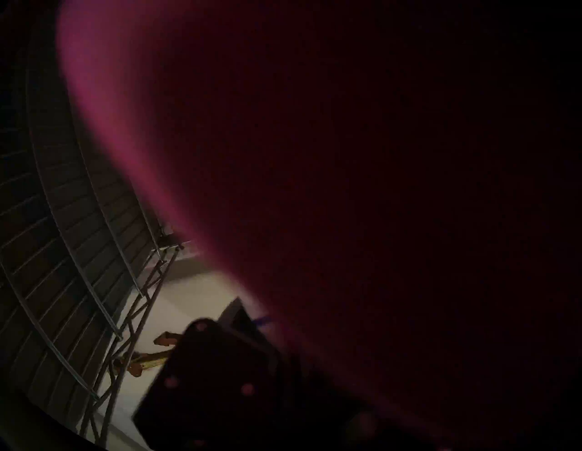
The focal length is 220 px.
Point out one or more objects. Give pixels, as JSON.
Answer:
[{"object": "cushion", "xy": [284, 157]}]

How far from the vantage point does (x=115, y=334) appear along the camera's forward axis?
20.1cm

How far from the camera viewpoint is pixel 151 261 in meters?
0.325

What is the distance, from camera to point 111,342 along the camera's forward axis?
19.5 cm

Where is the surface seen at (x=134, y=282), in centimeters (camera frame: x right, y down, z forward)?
(-20.2, 7.6, 26.5)

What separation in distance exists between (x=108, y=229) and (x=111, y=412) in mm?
195

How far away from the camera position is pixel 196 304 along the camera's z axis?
1.766 ft

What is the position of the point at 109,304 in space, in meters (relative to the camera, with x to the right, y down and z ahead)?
(-0.191, 0.085, 0.205)

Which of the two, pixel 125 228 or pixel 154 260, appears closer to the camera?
pixel 125 228

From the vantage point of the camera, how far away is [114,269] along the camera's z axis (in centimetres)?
23.2

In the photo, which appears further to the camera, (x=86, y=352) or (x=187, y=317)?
(x=187, y=317)

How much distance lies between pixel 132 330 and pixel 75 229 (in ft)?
0.404

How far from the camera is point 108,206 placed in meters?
0.245

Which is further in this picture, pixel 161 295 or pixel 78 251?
pixel 161 295

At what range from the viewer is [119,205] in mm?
270

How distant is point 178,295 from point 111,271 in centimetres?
32.5

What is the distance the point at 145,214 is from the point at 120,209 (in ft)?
0.203

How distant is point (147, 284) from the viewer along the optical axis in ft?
0.964
